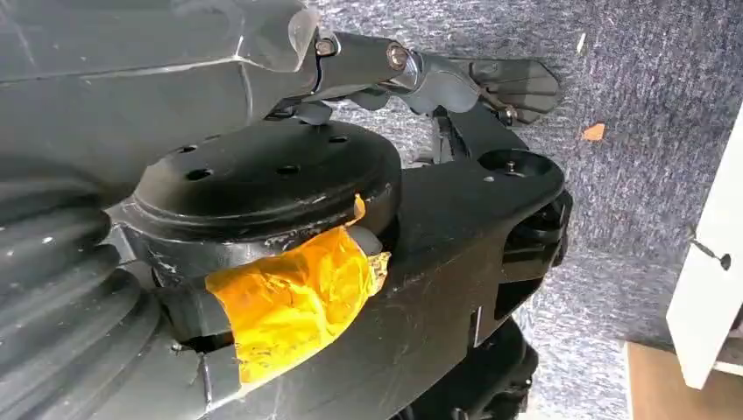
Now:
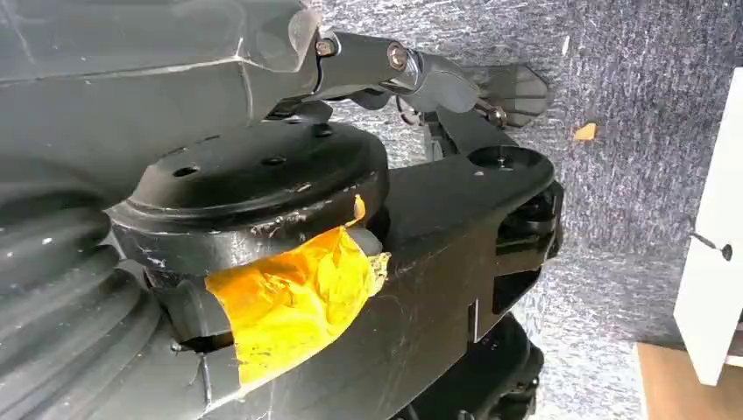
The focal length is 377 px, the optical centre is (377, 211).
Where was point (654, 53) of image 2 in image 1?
[670, 56]
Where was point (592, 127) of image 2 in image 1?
[601, 127]
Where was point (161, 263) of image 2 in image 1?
[172, 269]
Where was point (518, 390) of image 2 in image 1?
[511, 389]
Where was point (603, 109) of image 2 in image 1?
[613, 110]
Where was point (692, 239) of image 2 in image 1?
[692, 246]
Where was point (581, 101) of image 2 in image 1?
[592, 100]
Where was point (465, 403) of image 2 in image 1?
[459, 400]
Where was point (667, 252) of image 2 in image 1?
[665, 256]
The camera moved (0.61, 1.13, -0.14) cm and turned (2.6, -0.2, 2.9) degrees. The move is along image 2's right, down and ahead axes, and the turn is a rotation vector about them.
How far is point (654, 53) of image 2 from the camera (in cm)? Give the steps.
Same point in image 1: (670, 56)
Lens distortion: small
Without the rotation = (670, 56) rotated by (-2.6, 0.2, -2.9) degrees = (659, 61)
Parallax in y = 61 − 53 = 8 px, too small to triangulate
Depth by eye ≈ 51.6 cm
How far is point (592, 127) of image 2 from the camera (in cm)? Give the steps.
Same point in image 1: (601, 127)
Lens distortion: small
Without the rotation = (601, 127) rotated by (-2.6, 0.2, -2.9) degrees = (597, 134)
Parallax in y = 134 − 127 = 7 px, too small to triangulate
Depth by eye ≈ 58.6 cm
